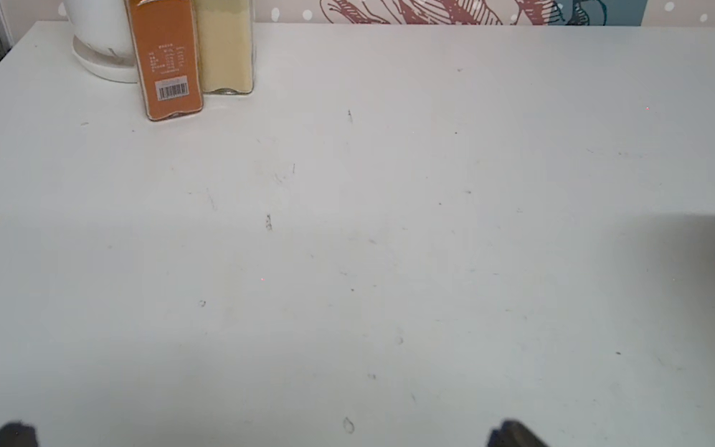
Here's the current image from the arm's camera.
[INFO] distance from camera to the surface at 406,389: 8.7 inches
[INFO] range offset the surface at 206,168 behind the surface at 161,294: 2.6 inches
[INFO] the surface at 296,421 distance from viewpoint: 8.0 inches
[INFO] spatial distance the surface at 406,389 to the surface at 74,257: 7.0 inches
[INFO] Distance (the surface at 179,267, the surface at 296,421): 3.8 inches
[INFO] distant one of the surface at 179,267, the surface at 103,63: the surface at 103,63
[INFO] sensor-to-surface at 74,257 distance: 9.4 inches
